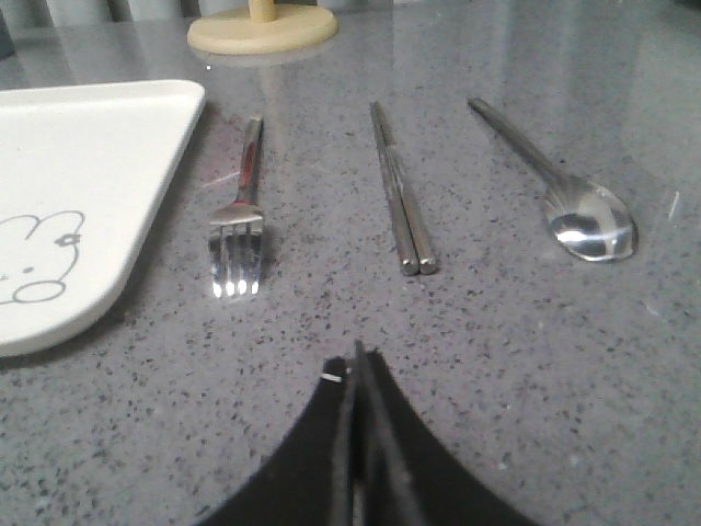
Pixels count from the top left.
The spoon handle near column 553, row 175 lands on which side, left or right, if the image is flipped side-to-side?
left
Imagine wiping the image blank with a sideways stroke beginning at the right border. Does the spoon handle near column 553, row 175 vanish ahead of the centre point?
yes
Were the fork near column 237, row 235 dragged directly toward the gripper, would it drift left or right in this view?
right
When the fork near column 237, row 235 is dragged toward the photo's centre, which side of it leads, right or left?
right
